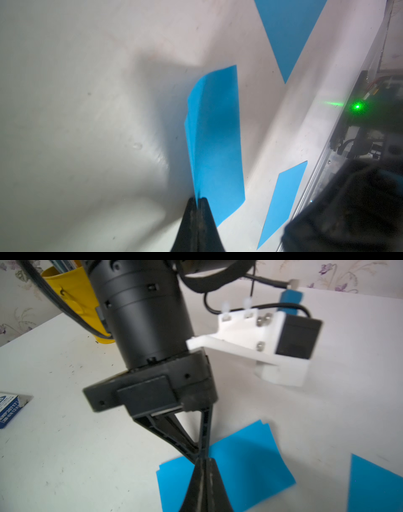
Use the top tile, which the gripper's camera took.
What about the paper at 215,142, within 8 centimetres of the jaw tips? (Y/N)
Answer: Y
